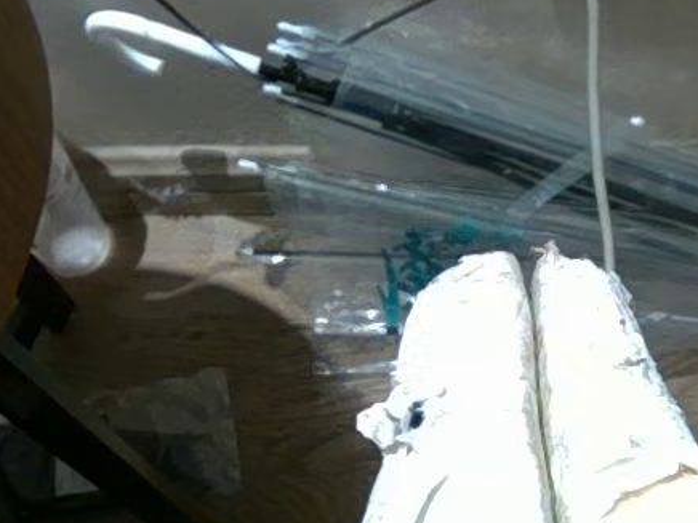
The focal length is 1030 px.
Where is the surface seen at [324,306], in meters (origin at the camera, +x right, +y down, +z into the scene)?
(-0.019, 0.037, 0.816)

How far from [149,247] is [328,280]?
0.15m

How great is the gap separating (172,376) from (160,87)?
219 mm

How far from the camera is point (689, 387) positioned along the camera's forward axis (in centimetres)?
75.0

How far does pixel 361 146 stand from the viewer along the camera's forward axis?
75.9 cm

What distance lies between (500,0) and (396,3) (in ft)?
0.22

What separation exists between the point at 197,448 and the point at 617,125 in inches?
15.30

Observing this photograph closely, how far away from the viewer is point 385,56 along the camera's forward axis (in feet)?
2.30

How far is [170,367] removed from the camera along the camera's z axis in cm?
81.5

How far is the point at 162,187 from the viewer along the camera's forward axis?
870mm

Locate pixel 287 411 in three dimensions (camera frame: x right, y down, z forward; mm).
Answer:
(-46, 115, 782)

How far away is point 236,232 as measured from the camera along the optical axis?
0.86 meters

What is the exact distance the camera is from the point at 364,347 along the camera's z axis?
794 millimetres

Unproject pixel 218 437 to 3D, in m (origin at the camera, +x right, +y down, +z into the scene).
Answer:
(-0.098, 0.134, 0.780)

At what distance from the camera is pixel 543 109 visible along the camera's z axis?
28.11 inches

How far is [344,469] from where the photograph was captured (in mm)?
755
